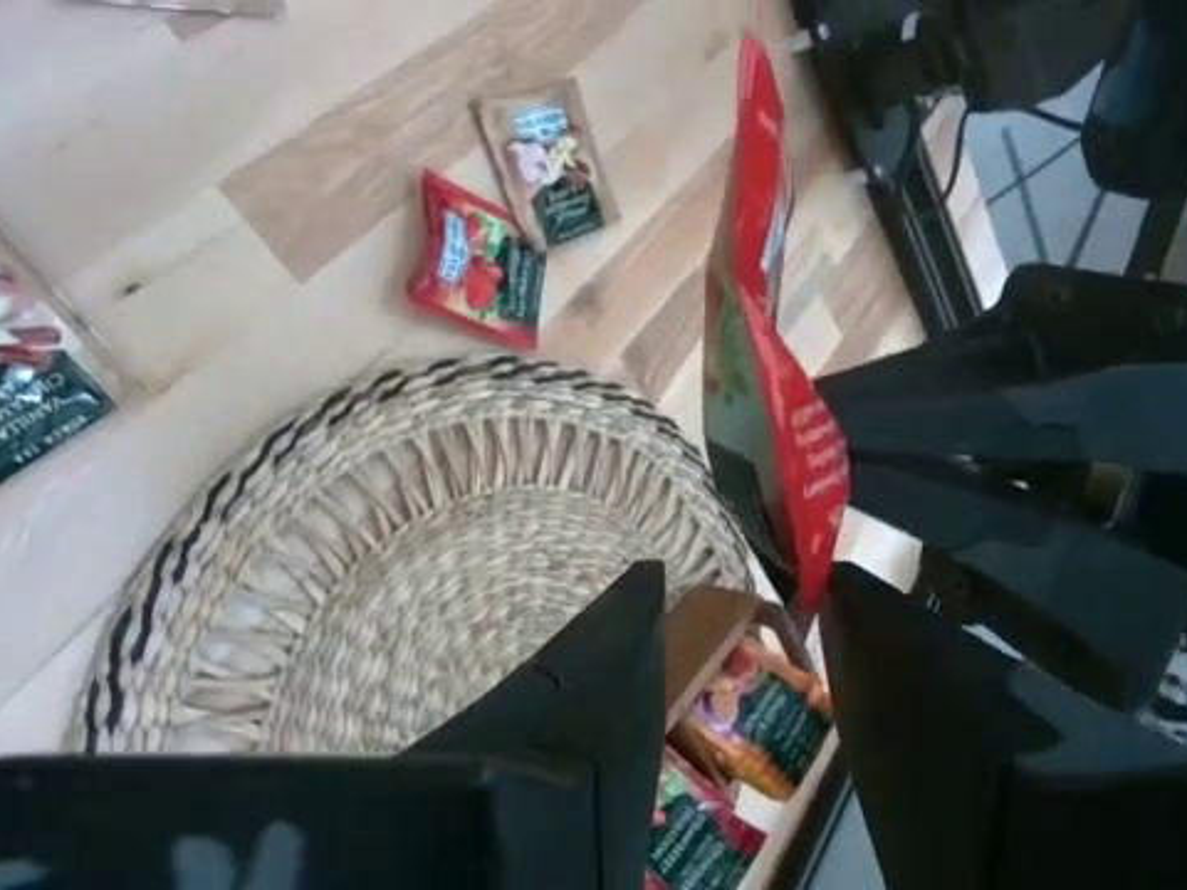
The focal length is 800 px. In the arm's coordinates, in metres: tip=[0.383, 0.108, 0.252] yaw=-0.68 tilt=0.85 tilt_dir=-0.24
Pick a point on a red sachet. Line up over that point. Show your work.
Red sachet: at (757, 372)
Going straight down, the gripper lands at: (186, 483)
Offset right in the image ≈ -0.009 m (measured in the arm's xy plane; from this camera angle, the point appears right of the landing spot)
Offset up in the image ≈ 0.029 m
Image right, in the arm's axes = (cos(yaw), sin(yaw)) = (cos(-0.68), sin(-0.68)) = (0.778, -0.629)
Image up, in the arm's axes = (-sin(yaw), cos(yaw)) = (0.629, 0.778)
Move = offset right · image right + offset up · image up = -0.009 · (0.778, -0.629) + 0.029 · (0.629, 0.778) = (0.011, 0.028) m
New position = tip + move = (0.383, 0.108) + (0.011, 0.028) = (0.394, 0.136) m
Length of the move = √(0.011² + 0.028²) = 0.030 m
Lined up before the move (within 0.02 m)? 0.030 ≥ 0.02, so no
